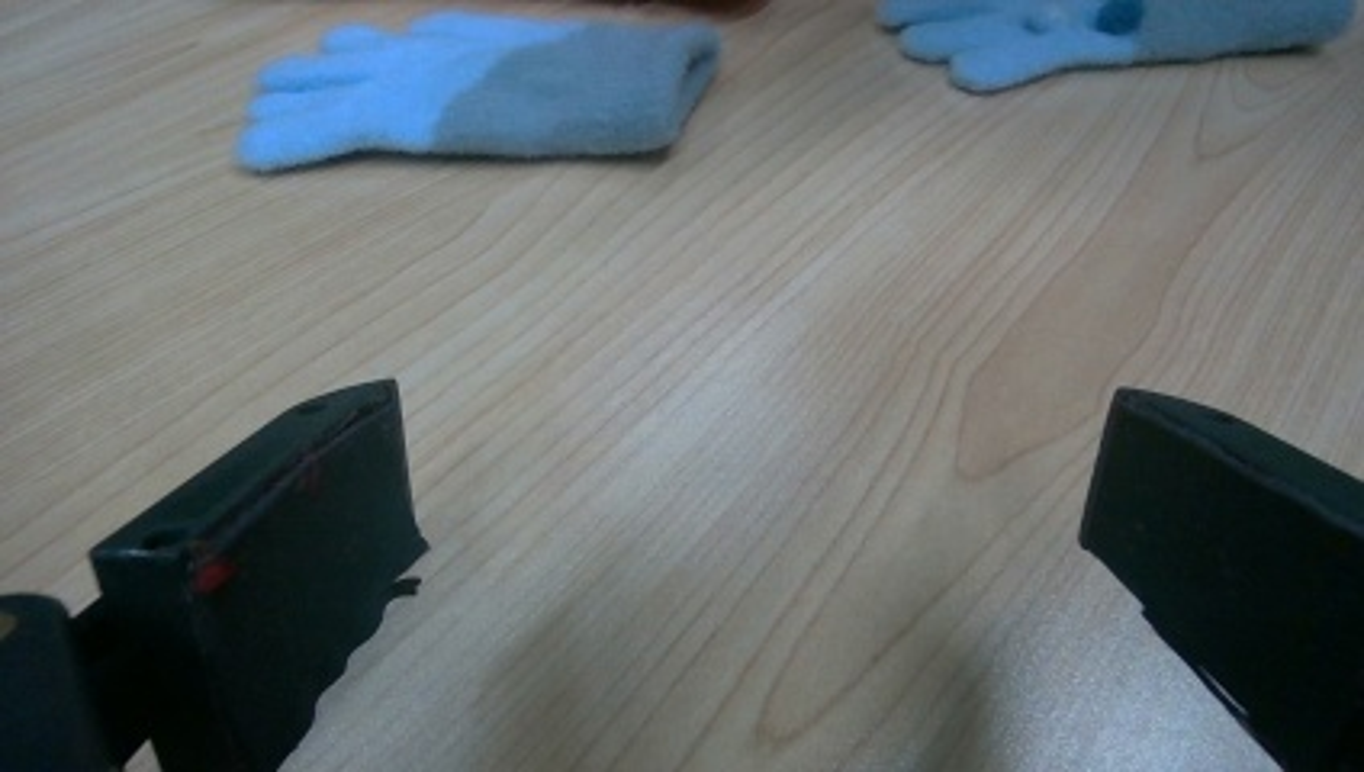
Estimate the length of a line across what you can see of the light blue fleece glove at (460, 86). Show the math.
Physical size: about 13.6 cm
Edge pixels: (259, 95), (712, 76)
Size in pixels = sqrt((712 - 259)^2 + (95 - 76)^2) = 453 px
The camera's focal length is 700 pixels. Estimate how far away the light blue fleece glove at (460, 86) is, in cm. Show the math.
Depth = focal length * physical size / size in pixels = 700 * 13.6 / 453 = 21.0 cm
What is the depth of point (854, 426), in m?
0.14
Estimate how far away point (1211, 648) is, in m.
0.07
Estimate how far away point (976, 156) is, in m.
0.19
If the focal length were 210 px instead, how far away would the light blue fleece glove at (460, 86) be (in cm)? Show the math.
Depth = focal length * physical size / size in pixels = 210 * 13.6 / 453 = 6.3 cm
